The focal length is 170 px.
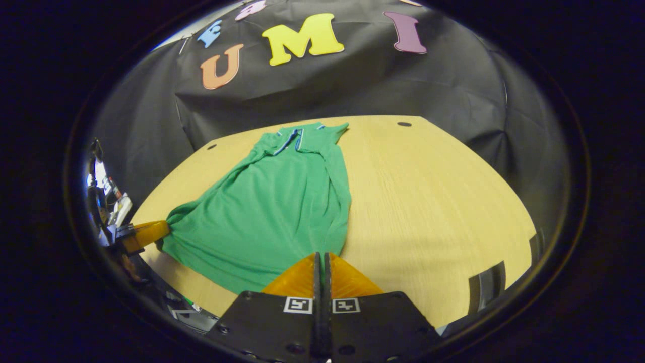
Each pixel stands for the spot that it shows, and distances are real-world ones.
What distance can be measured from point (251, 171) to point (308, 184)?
0.511 ft

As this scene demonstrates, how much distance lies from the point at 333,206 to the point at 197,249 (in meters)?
0.236

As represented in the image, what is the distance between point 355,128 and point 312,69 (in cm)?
37.0

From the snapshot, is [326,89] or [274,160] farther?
[326,89]

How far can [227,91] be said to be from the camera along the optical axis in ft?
1.924

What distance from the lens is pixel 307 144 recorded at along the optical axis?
40.0 centimetres

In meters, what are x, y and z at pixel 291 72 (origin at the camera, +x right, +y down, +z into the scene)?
(-0.143, -0.558, 0.522)

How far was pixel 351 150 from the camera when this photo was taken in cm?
36.7

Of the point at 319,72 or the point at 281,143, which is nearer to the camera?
the point at 281,143

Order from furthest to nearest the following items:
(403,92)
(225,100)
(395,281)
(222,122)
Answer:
1. (222,122)
2. (225,100)
3. (403,92)
4. (395,281)

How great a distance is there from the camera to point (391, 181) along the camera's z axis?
26.0 cm

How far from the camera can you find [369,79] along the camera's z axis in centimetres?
50.7

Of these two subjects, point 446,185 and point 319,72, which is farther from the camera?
point 319,72

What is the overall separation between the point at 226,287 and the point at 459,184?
1.365 ft

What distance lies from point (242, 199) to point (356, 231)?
0.207m

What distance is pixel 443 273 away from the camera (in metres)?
0.119

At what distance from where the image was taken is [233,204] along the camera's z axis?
25.7 centimetres

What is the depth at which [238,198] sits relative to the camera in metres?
0.271

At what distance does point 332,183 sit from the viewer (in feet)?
0.890

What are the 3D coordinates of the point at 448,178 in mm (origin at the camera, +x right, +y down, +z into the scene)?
(239, -17, 242)

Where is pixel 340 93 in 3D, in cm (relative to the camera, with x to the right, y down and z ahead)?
(7.2, -44.6, 57.7)

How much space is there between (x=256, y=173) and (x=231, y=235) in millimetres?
173

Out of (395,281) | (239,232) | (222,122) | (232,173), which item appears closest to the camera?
(395,281)
